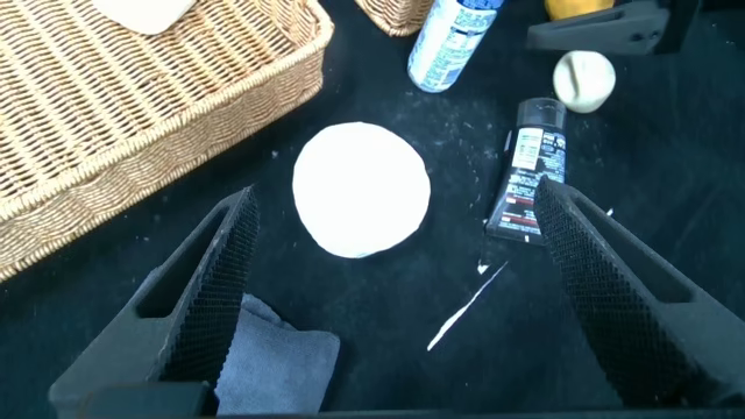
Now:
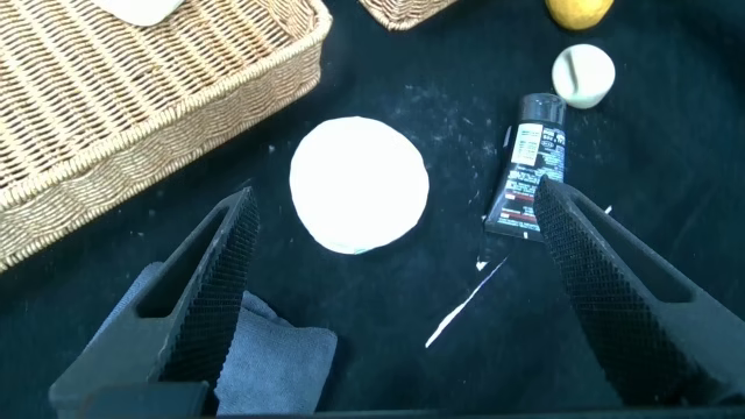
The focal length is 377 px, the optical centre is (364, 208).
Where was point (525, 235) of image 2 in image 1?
[526, 239]
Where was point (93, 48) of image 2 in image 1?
[100, 56]
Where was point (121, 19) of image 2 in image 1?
[127, 28]
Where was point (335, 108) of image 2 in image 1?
[337, 114]
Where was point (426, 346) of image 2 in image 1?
[428, 349]
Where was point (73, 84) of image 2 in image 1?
[81, 92]
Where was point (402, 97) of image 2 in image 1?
[403, 102]
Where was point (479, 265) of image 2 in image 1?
[480, 269]
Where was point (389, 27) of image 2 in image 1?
[390, 33]
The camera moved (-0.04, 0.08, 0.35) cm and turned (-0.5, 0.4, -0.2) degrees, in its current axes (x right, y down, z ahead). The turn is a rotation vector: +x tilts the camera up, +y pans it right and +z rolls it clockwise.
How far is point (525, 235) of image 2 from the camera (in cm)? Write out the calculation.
Same point in image 1: (526, 239)
Lens distortion: small
With the camera's turn undone = (526, 239) rotated by (0.5, -0.4, 0.2) degrees = (523, 236)
Shift in x = 523 - 525 = -2 px, too small to triangulate
Depth by eye ≈ 33.0 cm
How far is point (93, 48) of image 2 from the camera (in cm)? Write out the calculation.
Same point in image 1: (100, 56)
Lens distortion: small
With the camera's turn undone = (100, 56) rotated by (0.5, -0.4, 0.2) degrees = (96, 50)
Shift in x = 96 - 93 = 3 px, too small to triangulate
Depth by eye ≈ 29.8 cm
